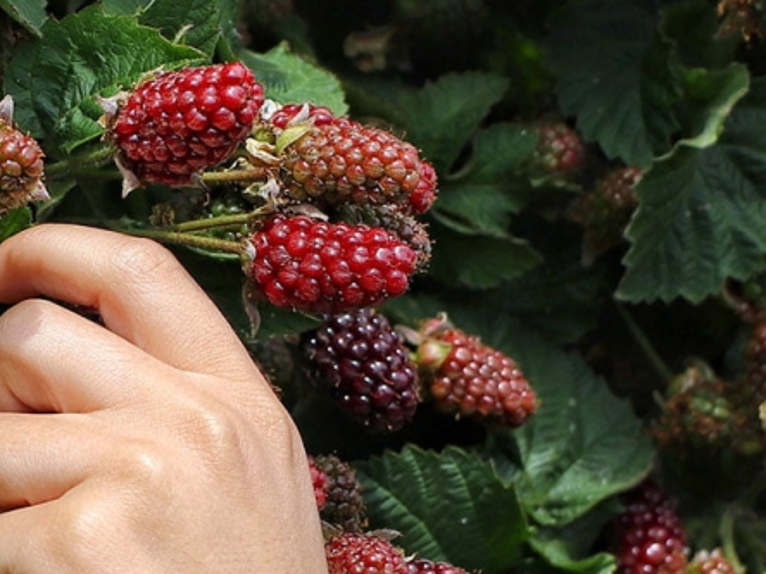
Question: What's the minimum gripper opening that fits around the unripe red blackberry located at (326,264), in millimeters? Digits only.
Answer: 15

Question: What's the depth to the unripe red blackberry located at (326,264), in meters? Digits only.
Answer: 0.397

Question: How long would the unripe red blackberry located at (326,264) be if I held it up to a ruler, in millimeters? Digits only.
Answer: 28

